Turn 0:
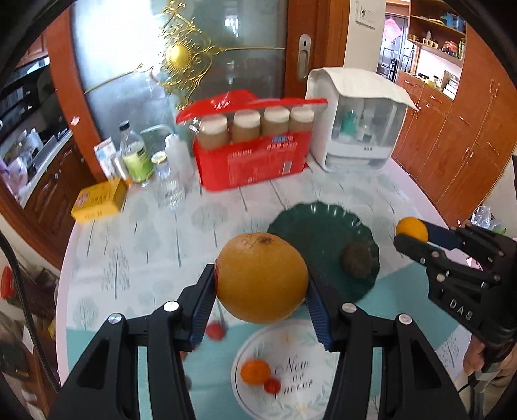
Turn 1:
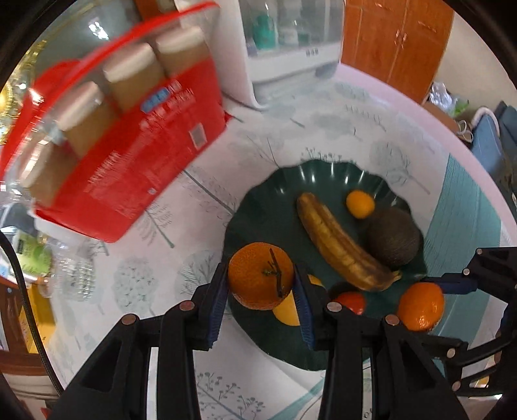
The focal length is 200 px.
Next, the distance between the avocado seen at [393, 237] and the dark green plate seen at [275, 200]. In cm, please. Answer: 14
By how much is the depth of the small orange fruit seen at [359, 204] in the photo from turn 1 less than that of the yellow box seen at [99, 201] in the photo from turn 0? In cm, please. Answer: 22
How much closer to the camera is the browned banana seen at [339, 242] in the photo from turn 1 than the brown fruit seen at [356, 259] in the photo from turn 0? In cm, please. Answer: 15
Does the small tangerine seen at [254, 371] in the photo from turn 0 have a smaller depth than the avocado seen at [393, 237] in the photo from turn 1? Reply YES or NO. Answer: NO
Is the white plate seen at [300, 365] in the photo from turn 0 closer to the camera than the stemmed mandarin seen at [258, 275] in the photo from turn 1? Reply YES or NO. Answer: NO
